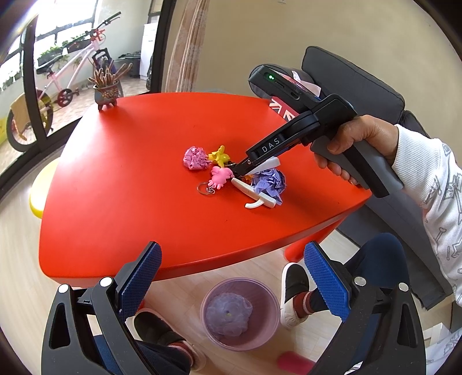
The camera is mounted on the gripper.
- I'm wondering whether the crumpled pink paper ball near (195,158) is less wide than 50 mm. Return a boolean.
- True
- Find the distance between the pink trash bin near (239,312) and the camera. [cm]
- 50.8 cm.
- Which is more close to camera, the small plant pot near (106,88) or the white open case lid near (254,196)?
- The white open case lid.
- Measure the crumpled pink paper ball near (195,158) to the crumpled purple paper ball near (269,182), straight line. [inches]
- 4.6 in.
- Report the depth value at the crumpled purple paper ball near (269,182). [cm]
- 24.7 cm.
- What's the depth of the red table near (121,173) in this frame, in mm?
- 241 mm.
